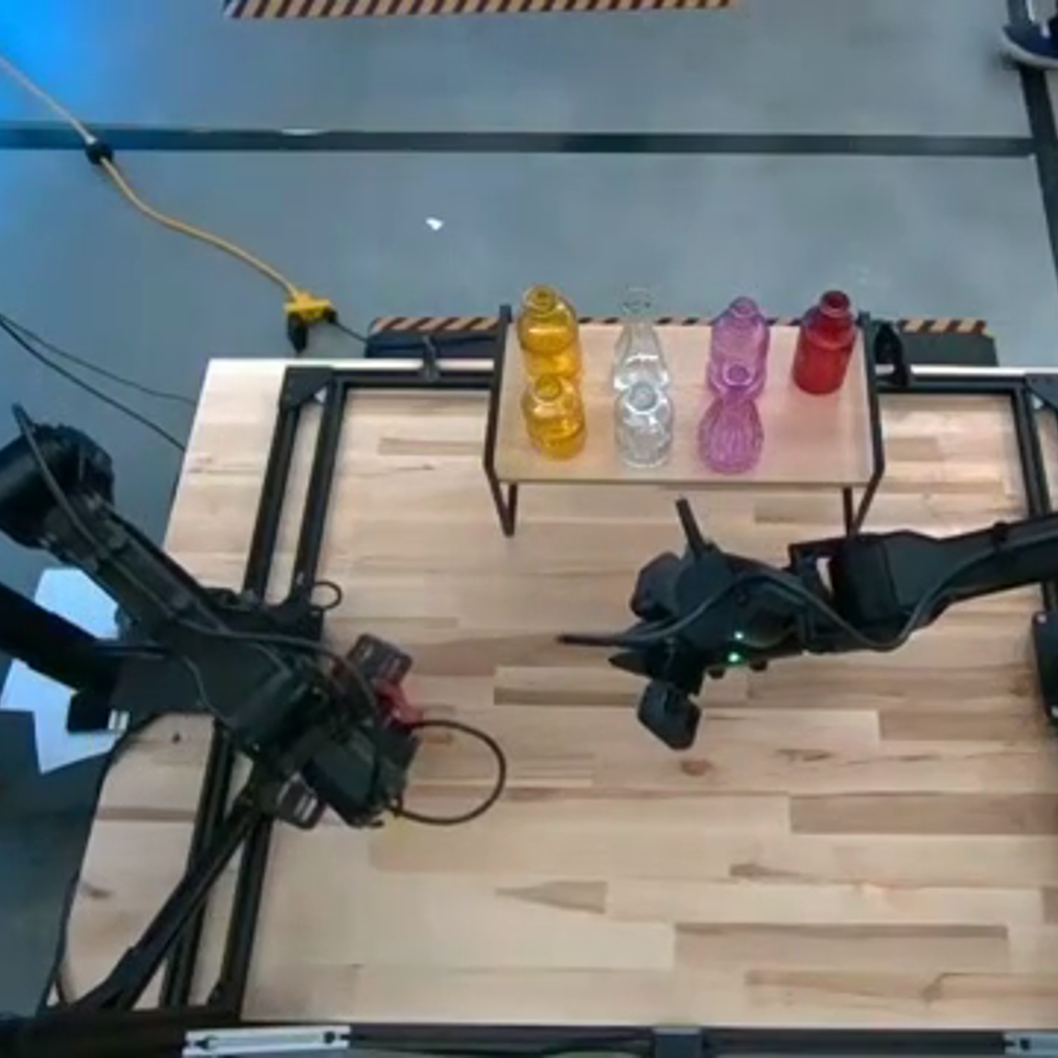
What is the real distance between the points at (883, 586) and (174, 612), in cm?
51.2
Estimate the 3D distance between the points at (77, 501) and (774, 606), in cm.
50.2
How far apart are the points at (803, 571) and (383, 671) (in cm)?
42.5
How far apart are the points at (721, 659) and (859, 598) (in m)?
0.134
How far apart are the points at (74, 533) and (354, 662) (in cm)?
27.9
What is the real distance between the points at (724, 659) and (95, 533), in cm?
47.1
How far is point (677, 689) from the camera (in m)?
0.724
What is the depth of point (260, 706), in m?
0.691
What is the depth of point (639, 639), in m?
0.819
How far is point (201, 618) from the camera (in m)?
0.690
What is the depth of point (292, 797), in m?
0.844
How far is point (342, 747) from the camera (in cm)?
74.9
